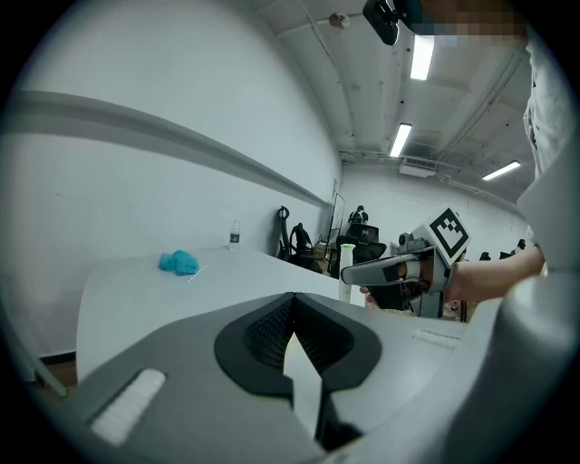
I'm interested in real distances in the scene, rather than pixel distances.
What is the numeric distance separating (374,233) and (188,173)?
1.63 m

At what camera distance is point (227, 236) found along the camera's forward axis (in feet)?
3.81

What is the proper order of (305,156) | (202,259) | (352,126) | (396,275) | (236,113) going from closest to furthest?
(396,275) < (202,259) < (236,113) < (305,156) < (352,126)

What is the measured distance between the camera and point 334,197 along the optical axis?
3.82 metres

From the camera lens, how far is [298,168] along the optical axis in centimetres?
176.1

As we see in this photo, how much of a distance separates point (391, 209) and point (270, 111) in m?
4.14

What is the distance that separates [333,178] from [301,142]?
1.96 meters

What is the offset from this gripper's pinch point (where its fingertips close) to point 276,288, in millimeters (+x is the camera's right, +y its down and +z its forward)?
(-71, 199, 452)

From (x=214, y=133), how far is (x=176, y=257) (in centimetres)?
77.6

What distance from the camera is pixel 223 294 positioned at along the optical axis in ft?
1.46

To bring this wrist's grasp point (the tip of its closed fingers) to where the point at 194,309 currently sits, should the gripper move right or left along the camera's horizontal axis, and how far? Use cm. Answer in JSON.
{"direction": "left", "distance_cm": 30.7}

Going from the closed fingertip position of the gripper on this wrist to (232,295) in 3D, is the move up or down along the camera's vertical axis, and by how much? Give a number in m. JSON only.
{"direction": "down", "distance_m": 0.189}

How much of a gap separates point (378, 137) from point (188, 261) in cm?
404.1

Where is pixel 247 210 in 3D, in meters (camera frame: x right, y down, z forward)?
(-0.433, -0.195, 1.318)

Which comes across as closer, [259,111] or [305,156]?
[259,111]

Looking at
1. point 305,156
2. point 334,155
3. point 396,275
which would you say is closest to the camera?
point 396,275

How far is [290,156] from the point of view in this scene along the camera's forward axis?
1.53 metres

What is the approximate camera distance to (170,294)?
0.35 metres

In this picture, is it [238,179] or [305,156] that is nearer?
[238,179]

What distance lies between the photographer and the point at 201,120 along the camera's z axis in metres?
0.60

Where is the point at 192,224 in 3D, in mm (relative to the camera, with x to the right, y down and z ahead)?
(-705, -43, 853)

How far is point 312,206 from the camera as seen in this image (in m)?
2.88

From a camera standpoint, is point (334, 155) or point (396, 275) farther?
point (334, 155)

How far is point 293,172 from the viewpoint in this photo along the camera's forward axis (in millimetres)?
1660

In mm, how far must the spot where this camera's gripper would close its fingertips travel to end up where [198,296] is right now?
472

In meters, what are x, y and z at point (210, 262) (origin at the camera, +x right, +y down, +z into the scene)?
(-0.437, 0.174, 0.669)

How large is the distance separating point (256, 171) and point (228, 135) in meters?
0.53
